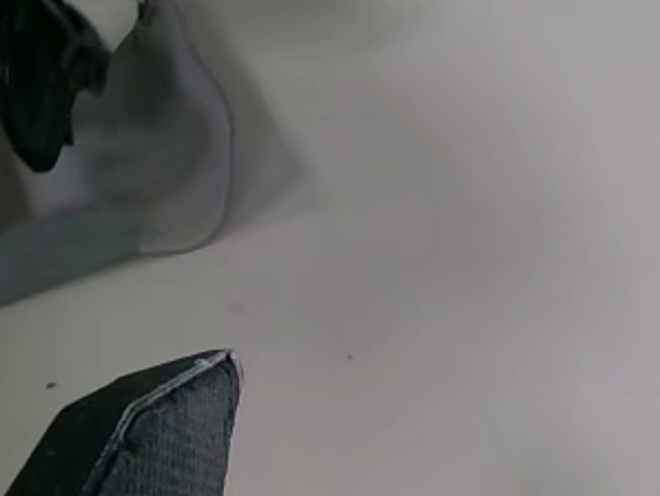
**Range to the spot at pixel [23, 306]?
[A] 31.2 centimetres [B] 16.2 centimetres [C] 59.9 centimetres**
[A] 31.2 centimetres

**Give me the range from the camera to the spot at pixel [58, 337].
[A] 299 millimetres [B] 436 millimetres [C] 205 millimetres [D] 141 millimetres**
[A] 299 millimetres

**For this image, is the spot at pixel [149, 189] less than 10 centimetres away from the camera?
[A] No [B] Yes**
[A] No

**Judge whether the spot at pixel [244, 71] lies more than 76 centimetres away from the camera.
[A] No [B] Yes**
[A] No

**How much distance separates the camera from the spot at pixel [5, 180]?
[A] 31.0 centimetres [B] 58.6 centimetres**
[A] 31.0 centimetres

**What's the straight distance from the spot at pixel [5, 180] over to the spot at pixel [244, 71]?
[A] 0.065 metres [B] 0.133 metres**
[B] 0.133 metres

